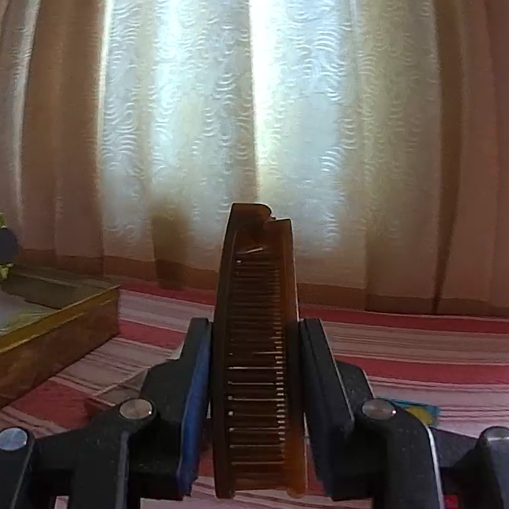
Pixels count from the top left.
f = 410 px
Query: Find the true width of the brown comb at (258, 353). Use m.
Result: 0.023 meters
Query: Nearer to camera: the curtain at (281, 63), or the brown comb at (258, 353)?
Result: The brown comb
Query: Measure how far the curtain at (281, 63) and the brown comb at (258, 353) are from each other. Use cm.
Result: 53.7 centimeters
